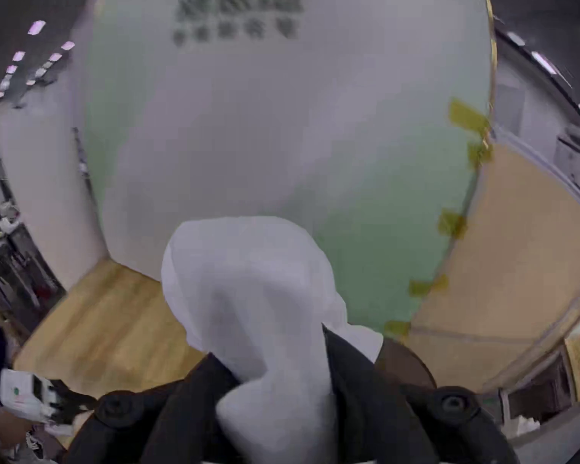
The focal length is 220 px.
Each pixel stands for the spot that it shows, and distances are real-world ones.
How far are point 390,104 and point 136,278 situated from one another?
0.99m

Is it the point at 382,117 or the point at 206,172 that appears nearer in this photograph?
the point at 382,117

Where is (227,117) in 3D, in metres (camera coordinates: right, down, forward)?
(-0.136, -0.248, 0.414)

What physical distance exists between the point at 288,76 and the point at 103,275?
99.1cm

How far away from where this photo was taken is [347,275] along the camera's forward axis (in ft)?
1.70

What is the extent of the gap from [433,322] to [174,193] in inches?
33.41

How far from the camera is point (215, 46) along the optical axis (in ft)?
1.13

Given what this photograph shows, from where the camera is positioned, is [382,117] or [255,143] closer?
[382,117]

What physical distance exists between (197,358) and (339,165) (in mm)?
639

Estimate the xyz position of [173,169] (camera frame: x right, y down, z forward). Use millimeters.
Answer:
(-303, -160, 497)

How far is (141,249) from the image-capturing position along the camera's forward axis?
26.28 inches

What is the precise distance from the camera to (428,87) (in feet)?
1.00

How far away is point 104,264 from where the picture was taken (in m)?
0.72

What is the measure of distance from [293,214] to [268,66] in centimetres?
32.4

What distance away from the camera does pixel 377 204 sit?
16.93 inches

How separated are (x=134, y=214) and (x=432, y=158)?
2.774 feet

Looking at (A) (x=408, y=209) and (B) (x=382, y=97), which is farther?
(A) (x=408, y=209)

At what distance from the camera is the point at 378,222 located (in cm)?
44.6

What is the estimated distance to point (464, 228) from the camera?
1.319 ft

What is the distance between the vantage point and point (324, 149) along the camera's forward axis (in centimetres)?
40.7

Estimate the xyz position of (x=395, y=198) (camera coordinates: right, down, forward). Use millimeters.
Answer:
(220, -68, 416)
